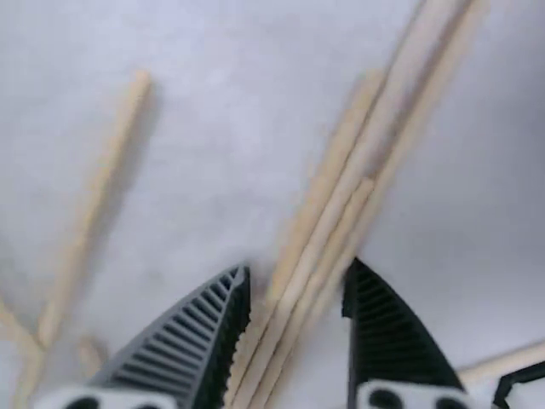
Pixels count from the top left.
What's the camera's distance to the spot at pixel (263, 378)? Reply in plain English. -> I'd estimate 16.4 centimeters.
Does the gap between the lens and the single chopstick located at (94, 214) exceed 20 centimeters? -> No.
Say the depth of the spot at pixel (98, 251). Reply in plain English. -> 14.3 centimeters from the camera.
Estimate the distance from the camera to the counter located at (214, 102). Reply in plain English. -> Roughly 11.2 centimeters from the viewpoint.
